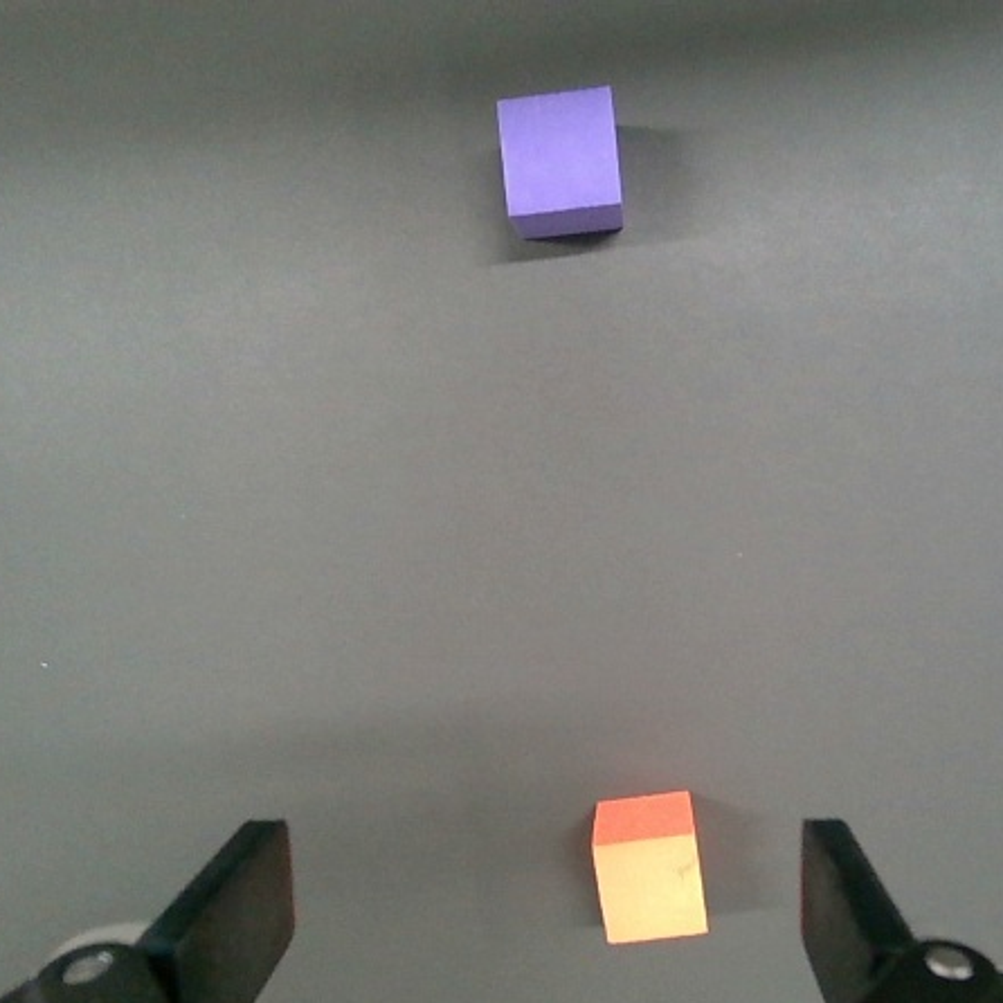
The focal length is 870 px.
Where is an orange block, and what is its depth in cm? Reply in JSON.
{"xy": [642, 842], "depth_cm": 50.7}
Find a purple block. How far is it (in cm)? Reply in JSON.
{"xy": [558, 136], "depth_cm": 45.8}
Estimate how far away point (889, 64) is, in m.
0.494
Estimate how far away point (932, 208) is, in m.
0.503
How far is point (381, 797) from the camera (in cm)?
57.3
